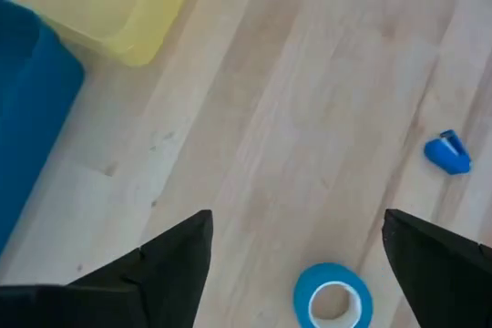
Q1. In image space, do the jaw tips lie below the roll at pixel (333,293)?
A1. no

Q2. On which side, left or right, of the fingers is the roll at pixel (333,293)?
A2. right

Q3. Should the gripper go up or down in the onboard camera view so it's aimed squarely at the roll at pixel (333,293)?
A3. down

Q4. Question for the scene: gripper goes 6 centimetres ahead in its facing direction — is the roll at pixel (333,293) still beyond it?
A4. yes

